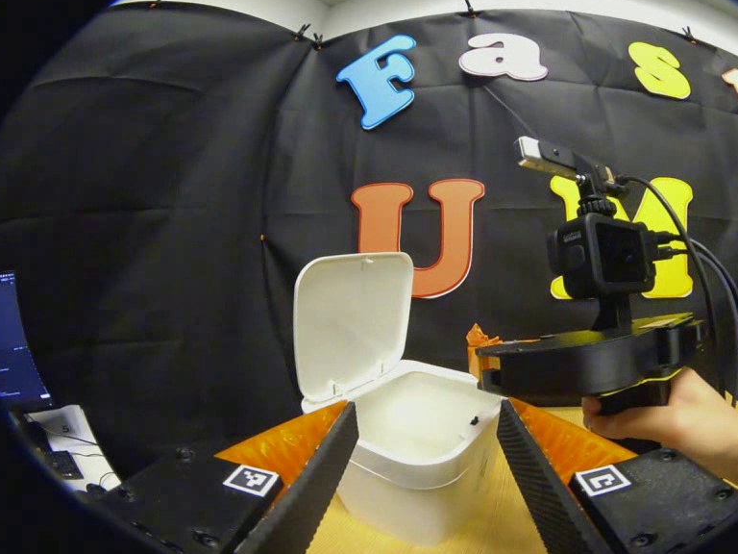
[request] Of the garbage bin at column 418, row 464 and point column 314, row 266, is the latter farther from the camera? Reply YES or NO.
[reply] YES.
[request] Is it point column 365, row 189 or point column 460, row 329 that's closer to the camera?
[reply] Point column 460, row 329.
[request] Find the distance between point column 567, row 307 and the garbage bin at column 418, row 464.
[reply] 48.0 centimeters.
